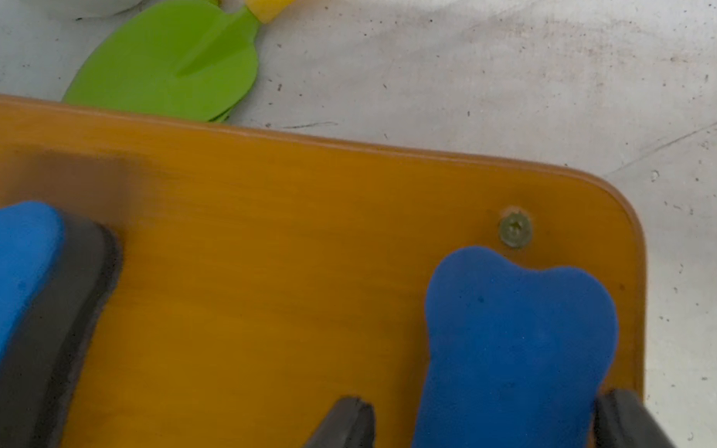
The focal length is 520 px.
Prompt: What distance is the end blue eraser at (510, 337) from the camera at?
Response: 3.8 in.

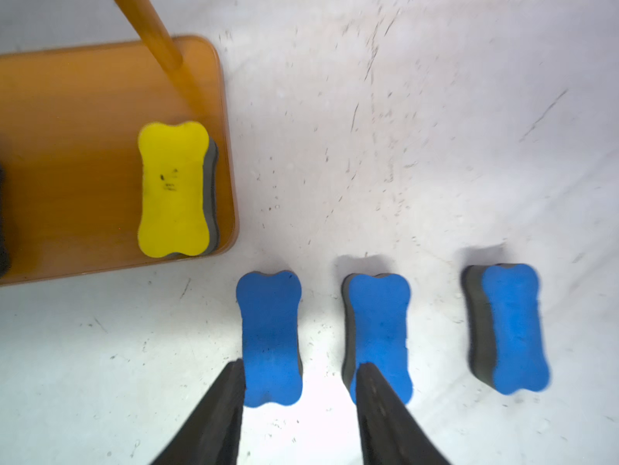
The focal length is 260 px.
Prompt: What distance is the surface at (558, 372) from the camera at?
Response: 7.1 in.

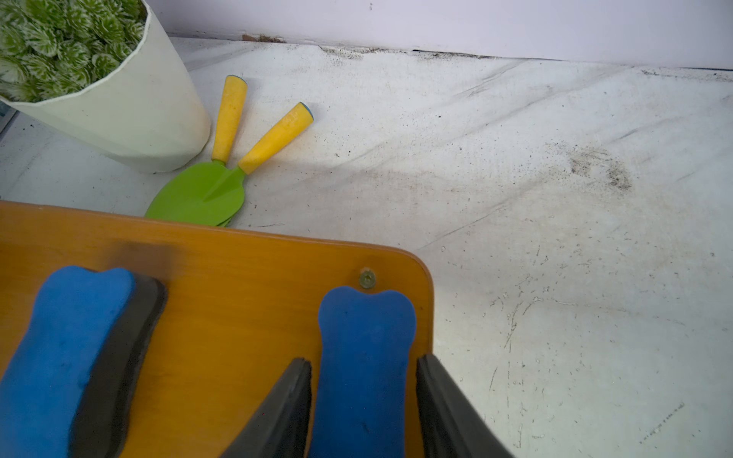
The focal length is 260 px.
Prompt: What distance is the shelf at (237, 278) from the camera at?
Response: 4.8 in.

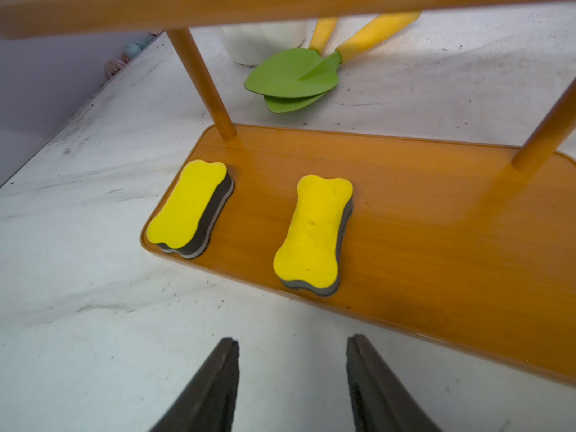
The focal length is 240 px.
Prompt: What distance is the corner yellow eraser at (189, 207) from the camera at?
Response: 7.0 in.

